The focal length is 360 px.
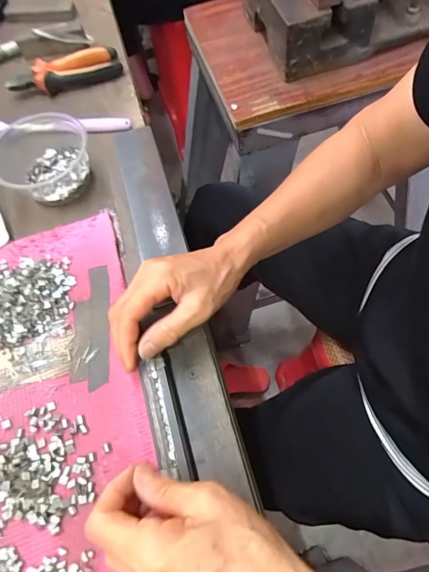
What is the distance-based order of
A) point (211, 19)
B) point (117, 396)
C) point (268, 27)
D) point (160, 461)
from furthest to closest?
point (211, 19)
point (268, 27)
point (117, 396)
point (160, 461)

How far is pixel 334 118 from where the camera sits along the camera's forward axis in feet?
1.827

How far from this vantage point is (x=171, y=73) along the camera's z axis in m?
1.233

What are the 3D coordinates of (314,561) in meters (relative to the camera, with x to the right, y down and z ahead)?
(0.236, 0.642, 0.802)

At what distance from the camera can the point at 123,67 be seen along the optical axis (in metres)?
0.537

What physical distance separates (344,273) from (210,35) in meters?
0.458

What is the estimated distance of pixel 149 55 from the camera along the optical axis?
1.541 meters

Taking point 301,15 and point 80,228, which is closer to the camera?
point 80,228

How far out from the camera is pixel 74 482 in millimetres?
293

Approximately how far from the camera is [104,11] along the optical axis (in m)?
0.606

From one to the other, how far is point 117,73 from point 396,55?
41.0 centimetres

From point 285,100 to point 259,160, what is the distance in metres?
0.096

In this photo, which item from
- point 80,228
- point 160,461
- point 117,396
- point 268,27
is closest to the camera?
point 160,461

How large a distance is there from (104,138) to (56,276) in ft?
0.680

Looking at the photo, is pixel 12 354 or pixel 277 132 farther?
pixel 277 132

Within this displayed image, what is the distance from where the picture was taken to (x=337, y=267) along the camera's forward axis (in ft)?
1.627

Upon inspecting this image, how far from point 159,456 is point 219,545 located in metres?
0.096

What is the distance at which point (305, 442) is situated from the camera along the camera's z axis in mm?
502

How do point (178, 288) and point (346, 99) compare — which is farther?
point (346, 99)

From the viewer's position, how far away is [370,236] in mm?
502

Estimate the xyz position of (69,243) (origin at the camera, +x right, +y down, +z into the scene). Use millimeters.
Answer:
(-151, -43, 400)

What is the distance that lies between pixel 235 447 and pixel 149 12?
130.5 cm

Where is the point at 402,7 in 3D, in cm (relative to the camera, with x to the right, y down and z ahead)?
(28.8, -42.2, 54.3)
